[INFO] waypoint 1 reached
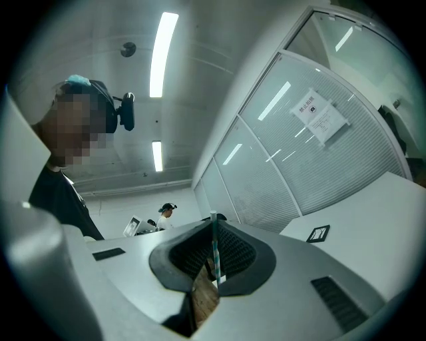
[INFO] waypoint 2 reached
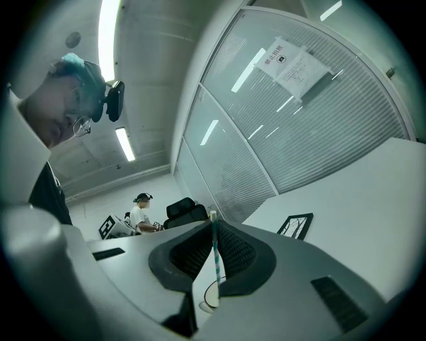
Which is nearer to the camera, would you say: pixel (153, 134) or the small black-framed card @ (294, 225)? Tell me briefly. The small black-framed card @ (294, 225), it seems.
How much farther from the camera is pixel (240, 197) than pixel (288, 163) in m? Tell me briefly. Looks like 0.52 meters.
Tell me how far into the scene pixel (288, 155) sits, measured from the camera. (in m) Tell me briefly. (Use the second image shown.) 0.65 meters from the camera.
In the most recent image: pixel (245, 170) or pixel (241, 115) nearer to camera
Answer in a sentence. That would be pixel (241, 115).
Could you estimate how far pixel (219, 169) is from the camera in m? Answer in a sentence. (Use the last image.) It's about 1.37 meters away.
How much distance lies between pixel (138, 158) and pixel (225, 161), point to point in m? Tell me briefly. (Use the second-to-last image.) Close to 3.07 meters.
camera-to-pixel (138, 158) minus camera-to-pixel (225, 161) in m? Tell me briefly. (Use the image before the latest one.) 1.04 meters, approximately.
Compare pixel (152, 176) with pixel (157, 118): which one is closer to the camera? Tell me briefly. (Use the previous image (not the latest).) Looks like pixel (157, 118).
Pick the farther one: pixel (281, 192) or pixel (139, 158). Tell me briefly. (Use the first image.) Pixel (139, 158).
